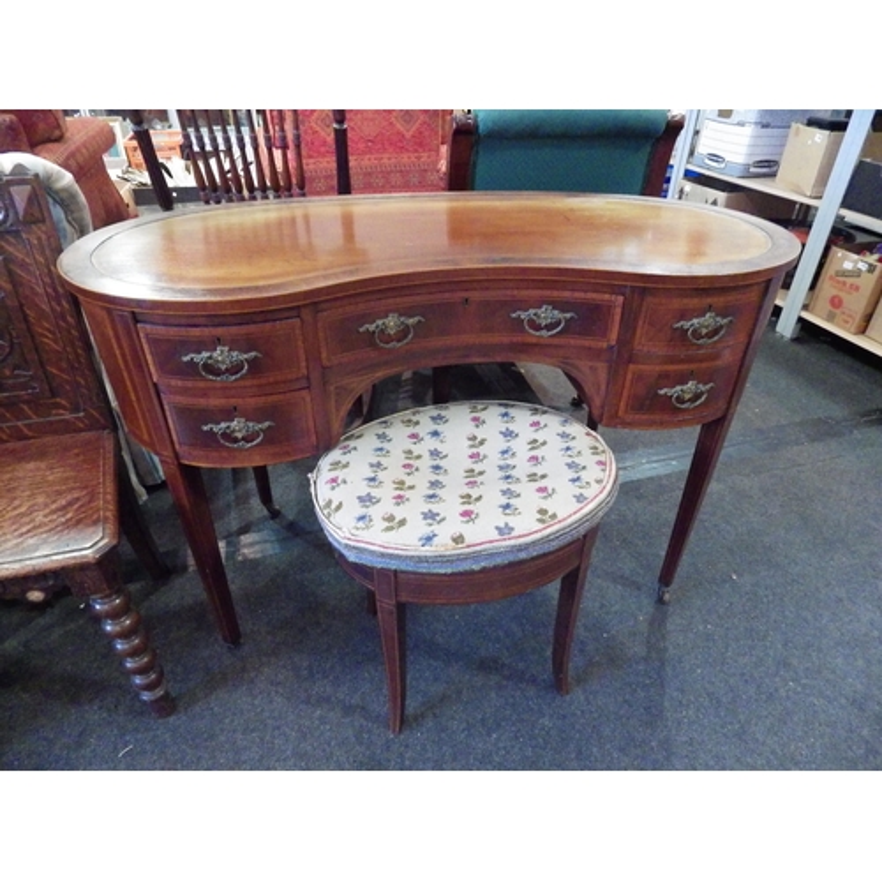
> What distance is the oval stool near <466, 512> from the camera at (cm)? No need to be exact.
111 cm
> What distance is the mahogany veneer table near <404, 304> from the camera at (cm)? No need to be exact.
112 cm
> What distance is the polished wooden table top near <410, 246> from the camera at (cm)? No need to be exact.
119 cm
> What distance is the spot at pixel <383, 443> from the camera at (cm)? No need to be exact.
127 cm
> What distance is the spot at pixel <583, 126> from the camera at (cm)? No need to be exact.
169 cm
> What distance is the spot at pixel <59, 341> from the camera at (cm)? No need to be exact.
124 cm
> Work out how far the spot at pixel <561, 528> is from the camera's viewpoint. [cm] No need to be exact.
110 cm
